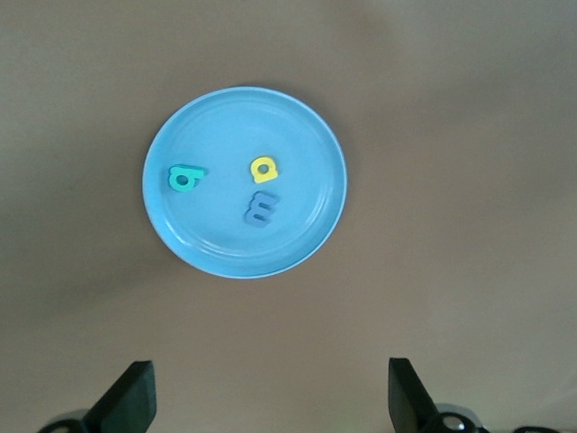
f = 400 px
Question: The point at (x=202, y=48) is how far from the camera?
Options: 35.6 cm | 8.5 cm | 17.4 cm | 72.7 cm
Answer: 35.6 cm

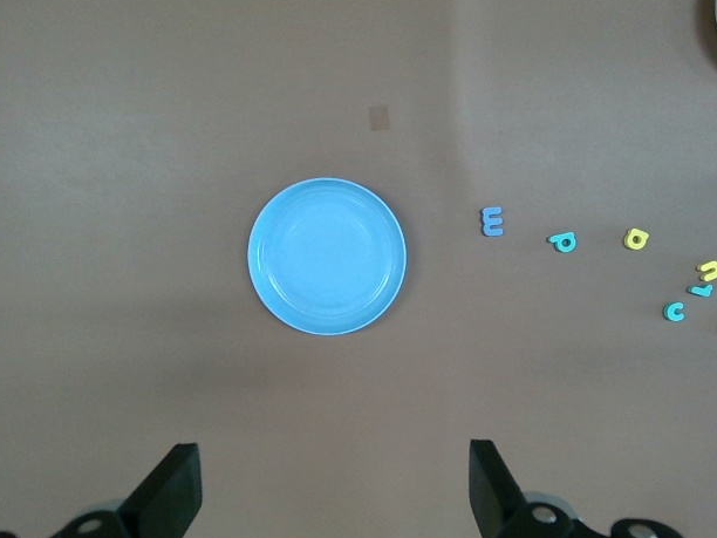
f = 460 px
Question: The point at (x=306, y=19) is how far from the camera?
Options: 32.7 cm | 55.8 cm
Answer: 55.8 cm

